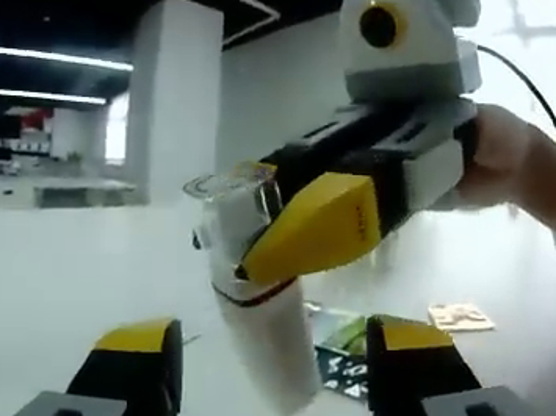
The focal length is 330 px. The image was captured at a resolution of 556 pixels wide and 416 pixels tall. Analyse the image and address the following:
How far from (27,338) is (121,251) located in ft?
1.037

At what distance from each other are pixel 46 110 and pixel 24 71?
2.465 feet

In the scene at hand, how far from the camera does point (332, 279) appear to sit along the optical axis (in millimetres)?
433

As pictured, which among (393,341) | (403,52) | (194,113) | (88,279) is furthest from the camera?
(194,113)

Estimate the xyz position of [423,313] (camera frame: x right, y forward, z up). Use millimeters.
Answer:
(151, 312, -113)

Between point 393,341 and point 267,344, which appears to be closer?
point 393,341

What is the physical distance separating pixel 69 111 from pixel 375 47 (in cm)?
548.8

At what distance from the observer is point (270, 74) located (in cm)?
352.9

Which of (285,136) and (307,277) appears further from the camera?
(285,136)

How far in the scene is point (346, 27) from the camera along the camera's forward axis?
16.1 centimetres

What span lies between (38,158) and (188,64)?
306.9 cm

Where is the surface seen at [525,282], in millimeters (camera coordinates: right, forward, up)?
(344, 363, -115)

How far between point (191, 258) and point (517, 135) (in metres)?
0.459

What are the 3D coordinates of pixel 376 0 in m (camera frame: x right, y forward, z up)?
(0.052, 0.141, 0.104)

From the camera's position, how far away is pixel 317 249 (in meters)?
0.101

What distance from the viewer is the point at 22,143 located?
382.9 centimetres

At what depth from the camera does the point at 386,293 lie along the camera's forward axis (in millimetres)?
376

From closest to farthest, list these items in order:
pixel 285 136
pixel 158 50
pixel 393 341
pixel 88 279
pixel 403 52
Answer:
1. pixel 393 341
2. pixel 403 52
3. pixel 88 279
4. pixel 158 50
5. pixel 285 136

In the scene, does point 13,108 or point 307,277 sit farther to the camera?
point 13,108

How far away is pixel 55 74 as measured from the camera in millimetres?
4035

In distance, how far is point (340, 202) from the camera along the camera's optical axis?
3.96 inches

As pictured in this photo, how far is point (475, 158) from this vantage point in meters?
0.165

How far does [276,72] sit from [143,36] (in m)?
1.515
